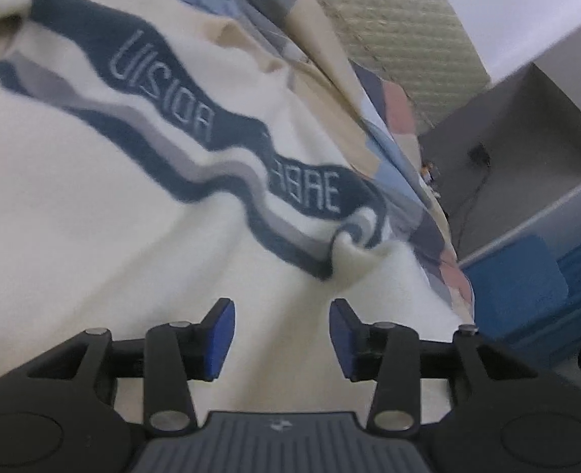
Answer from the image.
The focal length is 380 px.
1. quick q: the point @ x=81, y=215 under 30 cm from the cam?
Yes
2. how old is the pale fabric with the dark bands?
Can't tell its age from a photo.
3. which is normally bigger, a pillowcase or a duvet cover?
A duvet cover is normally bigger.
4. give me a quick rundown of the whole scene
Rumpled fabric fills most of the view, mainly pale with dark blue patterned bands running across it. Black gripper fingers come in along the bottom edge. The right side falls off into a darker, blurrier grey area.
5. Checking: how far is the spot at pixel x=441, y=449 from the point @ x=81, y=215, in centimeters? Reply in plain English.
That's roughly 21 cm.
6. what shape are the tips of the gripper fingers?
They taper to narrow, pointed tips.
7. What is the distance between the point @ x=533, y=144 and the spot at pixel x=250, y=400, measured point to point, in centimeters? Reply in plain English.
Approximately 183 cm.
8. In the actual world, the point @ x=518, y=276 is how far from the spot at pixel x=385, y=455, in centimeters? Reply in plain English.
I'd say 171 cm.
